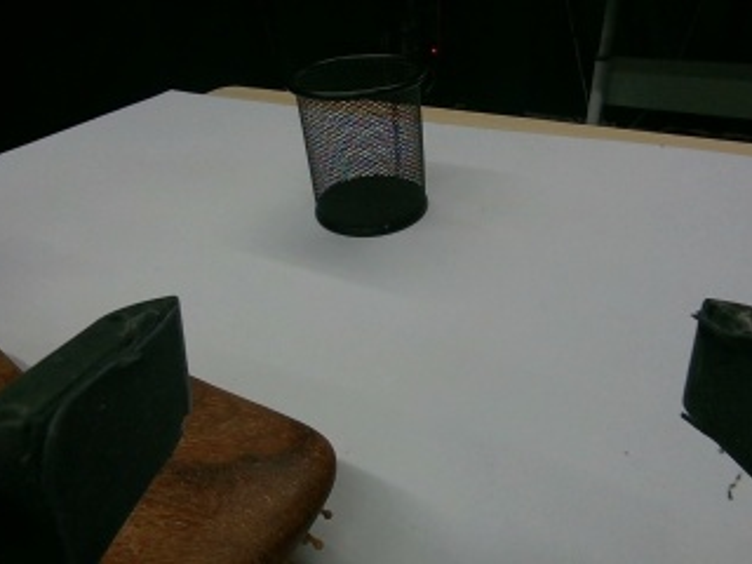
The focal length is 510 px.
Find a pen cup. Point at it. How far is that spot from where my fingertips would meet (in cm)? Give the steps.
Where the fingertips would meet: pixel (429, 311), depth ≈ 11.2 cm
Pen cup: pixel (367, 123), depth ≈ 30.1 cm
Forward = object depth - fingertip depth = 30.1 - 11.2 = 18.9 cm
Right of the fingertips ≈ -2.1 cm
Down from the fingertips ≈ -10.0 cm
Straight-line distance = √(forward² + right² + down²) = √(18.9² + (-2.1)² + (-10.0)²) = 21.5 cm
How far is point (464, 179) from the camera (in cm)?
40.4
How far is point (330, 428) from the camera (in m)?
0.22
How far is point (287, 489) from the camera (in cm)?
14.8
